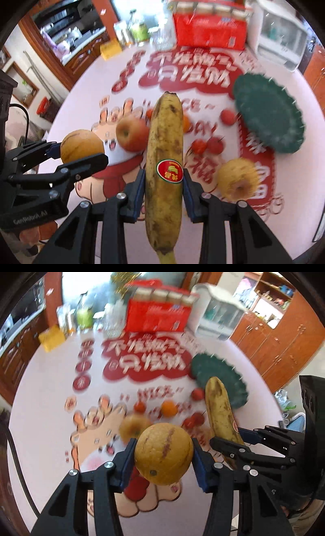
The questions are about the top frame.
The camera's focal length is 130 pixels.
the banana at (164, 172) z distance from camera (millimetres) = 95
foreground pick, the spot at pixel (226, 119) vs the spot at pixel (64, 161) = spot at pixel (64, 161)
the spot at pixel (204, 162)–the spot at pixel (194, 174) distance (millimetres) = 29
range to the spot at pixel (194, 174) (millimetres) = 203
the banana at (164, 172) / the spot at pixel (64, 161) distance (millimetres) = 105
